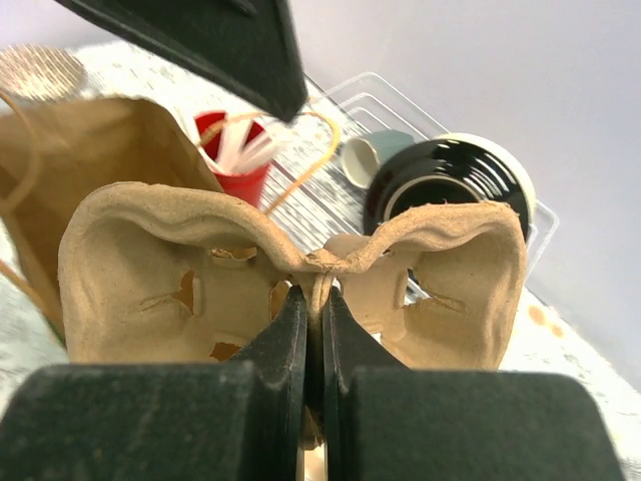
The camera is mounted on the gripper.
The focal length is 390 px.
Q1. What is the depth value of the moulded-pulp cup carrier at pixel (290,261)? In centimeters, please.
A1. 12.4 cm

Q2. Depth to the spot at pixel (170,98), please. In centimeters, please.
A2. 68.3 cm

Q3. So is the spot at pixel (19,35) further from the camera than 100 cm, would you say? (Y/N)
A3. N

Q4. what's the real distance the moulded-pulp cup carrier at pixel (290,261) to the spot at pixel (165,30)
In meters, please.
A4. 0.076 m

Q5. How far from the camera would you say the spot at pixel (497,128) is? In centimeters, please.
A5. 62.1 cm

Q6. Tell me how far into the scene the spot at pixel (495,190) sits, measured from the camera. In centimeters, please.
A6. 48.3 cm

